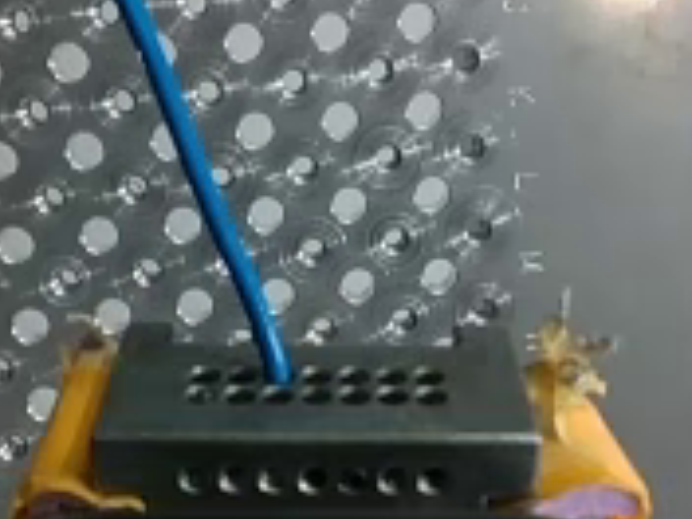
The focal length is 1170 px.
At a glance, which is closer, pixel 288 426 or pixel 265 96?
pixel 288 426

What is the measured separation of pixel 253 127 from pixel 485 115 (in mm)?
54

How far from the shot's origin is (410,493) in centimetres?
11.2

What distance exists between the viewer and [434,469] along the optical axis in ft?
0.368

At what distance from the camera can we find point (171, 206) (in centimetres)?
27.5

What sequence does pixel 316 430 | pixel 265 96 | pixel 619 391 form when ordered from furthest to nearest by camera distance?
1. pixel 619 391
2. pixel 265 96
3. pixel 316 430

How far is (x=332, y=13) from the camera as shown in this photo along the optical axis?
0.269 meters

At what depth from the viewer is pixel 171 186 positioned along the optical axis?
0.274 meters

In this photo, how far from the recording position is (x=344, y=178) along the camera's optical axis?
277mm

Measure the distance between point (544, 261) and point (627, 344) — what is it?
0.099 ft

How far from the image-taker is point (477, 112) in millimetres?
276

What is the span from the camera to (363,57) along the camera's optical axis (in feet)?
0.891

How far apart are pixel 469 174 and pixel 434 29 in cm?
3.4

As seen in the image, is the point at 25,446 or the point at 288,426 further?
the point at 25,446

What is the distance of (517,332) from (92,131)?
112 mm

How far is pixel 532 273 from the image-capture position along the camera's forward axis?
0.937 ft

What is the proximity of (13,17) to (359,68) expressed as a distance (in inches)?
3.07

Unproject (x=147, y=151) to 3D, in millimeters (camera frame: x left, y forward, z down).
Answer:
(46, 271, -25)

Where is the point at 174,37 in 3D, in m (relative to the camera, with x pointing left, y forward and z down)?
(0.039, 0.268, -0.050)

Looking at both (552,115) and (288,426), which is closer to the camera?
(288,426)

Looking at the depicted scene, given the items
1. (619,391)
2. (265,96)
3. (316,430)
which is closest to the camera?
(316,430)

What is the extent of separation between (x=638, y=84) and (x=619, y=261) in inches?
1.65

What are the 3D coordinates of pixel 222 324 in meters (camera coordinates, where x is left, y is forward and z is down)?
(0.030, 0.282, 0.016)
